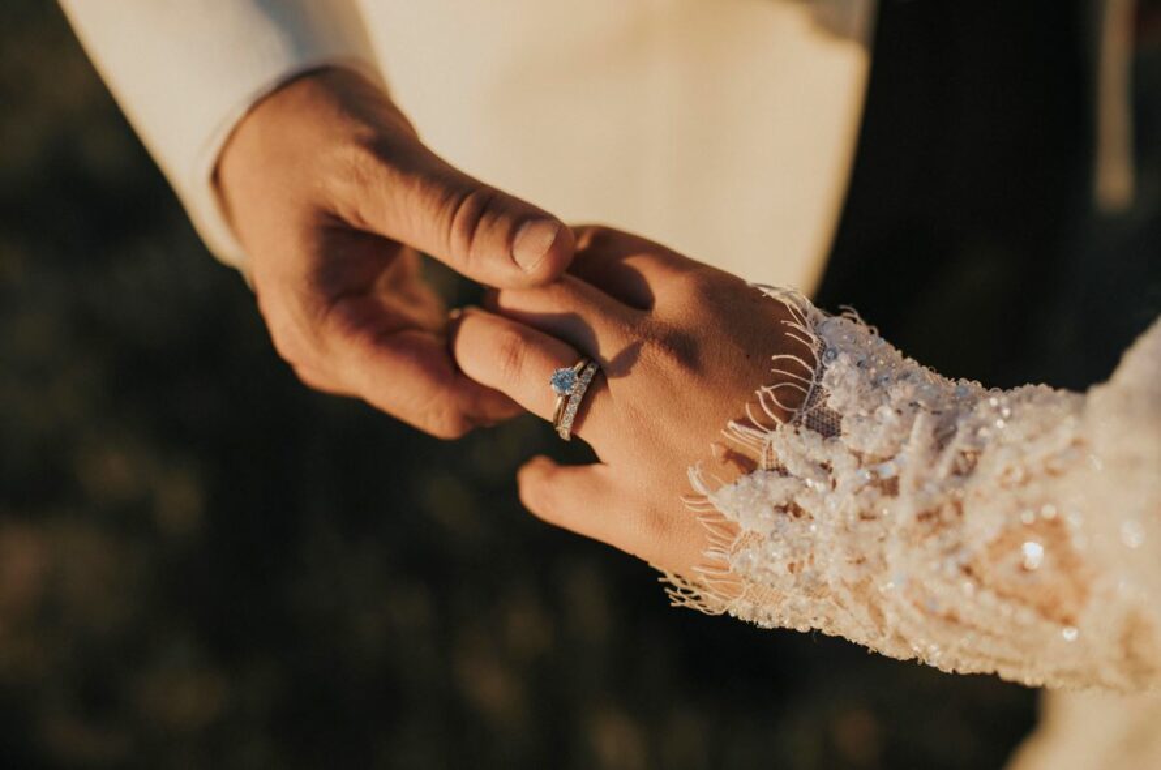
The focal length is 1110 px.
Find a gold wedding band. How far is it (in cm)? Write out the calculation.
Location: (570, 393)
Edges: (557, 435), (582, 358)
Span in pixels = √((582 - 557)² + (435 - 358)²) = 81 px
Physical span ≈ 1.9 cm
Depth = focal length × physical span / span in pixels = 1110 × 1.9 / 81 = 26.0 cm
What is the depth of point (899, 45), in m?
0.35
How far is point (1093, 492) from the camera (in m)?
0.21
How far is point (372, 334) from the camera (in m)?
0.30
